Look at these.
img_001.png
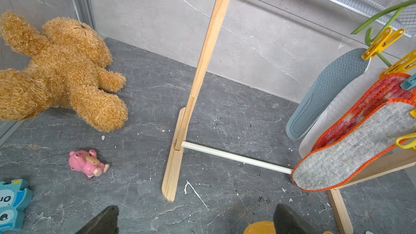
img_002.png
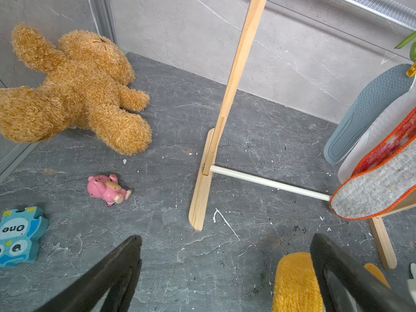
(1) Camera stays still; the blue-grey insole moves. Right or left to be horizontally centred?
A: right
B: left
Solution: B: left
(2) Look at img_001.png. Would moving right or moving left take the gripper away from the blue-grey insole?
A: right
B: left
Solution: B: left
